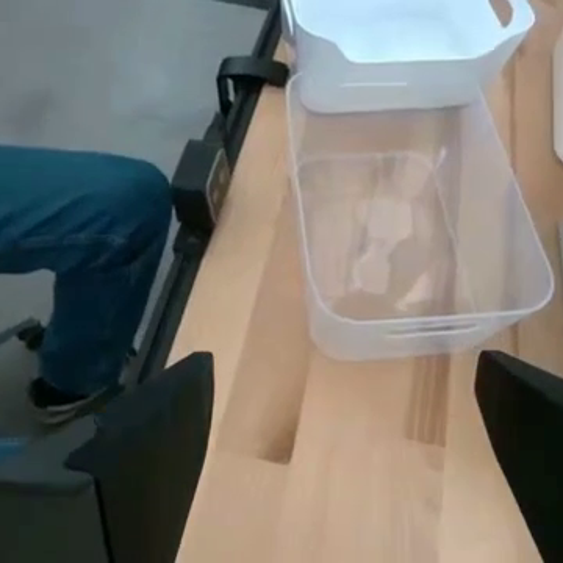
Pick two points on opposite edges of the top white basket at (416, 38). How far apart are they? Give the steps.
True size ~ 17.2 cm
Edges: (297, 56), (509, 56)
Size in pixels = 509 - 297 = 212 px
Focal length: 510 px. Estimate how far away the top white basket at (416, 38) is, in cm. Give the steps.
Depth = focal length * true size / size in pixels = 510 * 17.2 / 212 = 41.4 cm
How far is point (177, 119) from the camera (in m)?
1.50
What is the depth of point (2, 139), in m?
1.42
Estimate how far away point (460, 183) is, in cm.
41.6
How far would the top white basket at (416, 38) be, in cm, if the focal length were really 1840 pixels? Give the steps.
Depth = focal length * true size / size in pixels = 1840 * 17.2 / 212 = 149.3 cm
